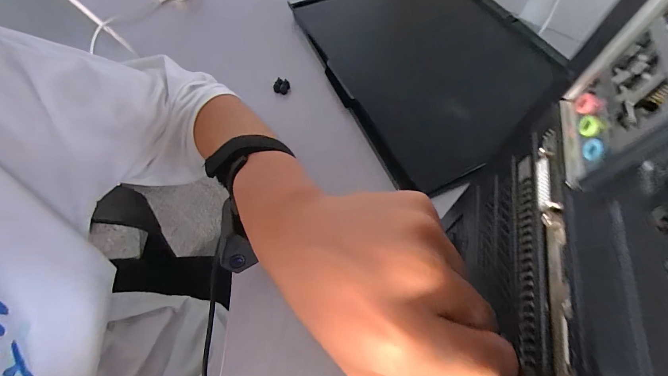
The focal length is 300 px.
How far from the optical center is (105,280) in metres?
0.30

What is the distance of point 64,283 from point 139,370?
0.17 m

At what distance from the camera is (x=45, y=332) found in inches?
10.49

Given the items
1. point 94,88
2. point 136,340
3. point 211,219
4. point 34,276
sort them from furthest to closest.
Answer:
1. point 211,219
2. point 136,340
3. point 34,276
4. point 94,88

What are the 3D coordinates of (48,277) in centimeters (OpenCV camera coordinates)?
(-24.8, 7.8, 26.2)

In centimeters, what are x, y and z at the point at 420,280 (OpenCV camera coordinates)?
(3.0, 3.2, 10.6)

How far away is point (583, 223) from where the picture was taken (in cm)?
10.3

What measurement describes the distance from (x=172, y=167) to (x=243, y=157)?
0.504ft

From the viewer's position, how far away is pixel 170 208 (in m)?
1.18

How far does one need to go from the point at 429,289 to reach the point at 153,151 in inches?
10.80

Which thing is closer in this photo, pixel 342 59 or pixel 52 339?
pixel 52 339

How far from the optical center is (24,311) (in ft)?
0.84

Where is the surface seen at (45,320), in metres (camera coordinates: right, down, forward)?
(-0.255, 0.117, 0.266)

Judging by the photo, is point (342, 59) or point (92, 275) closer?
point (92, 275)

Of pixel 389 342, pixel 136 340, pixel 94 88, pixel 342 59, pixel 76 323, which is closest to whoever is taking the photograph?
pixel 389 342

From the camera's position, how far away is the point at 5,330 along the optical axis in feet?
0.76

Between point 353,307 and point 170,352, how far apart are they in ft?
1.33

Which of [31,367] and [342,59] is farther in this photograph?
[342,59]

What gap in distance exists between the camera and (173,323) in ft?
1.40

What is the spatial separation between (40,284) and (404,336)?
0.32 m

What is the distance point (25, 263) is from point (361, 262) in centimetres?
29.9

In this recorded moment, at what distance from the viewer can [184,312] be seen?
441mm

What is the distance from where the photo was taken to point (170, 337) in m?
0.41
